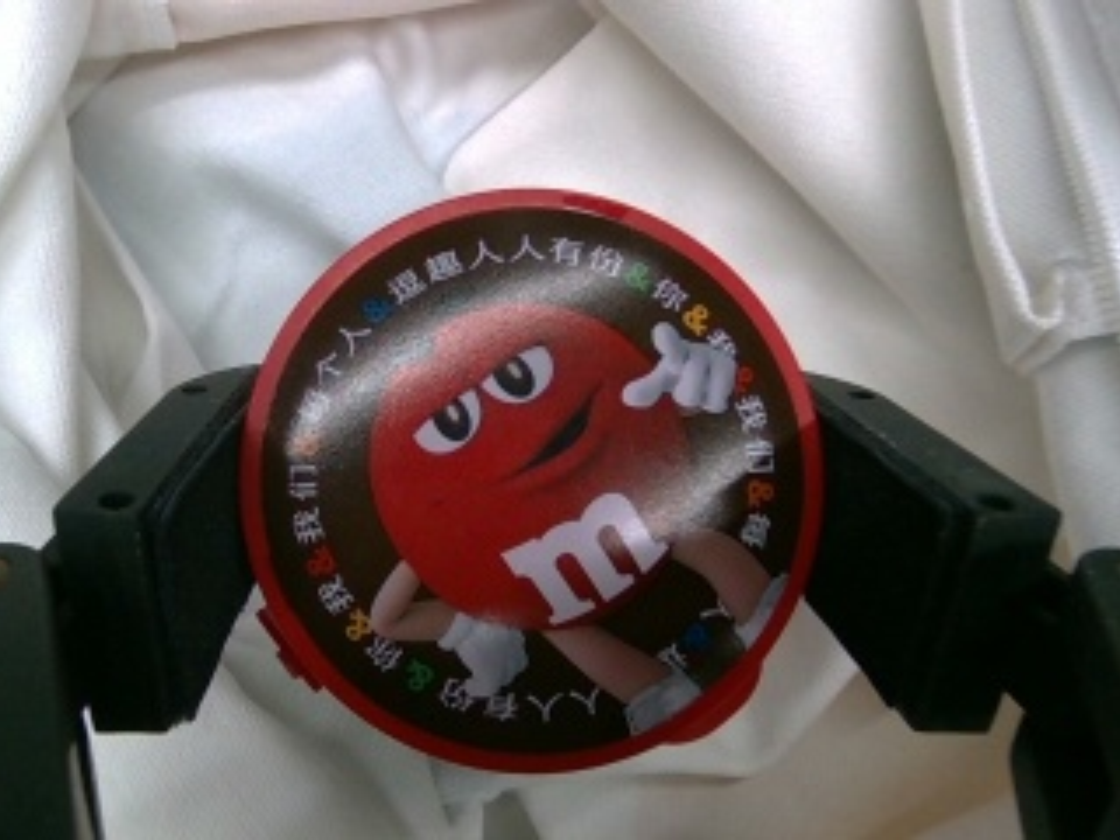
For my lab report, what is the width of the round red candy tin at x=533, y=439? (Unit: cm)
5.7 centimetres

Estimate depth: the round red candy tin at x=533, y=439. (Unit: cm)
7.4 centimetres

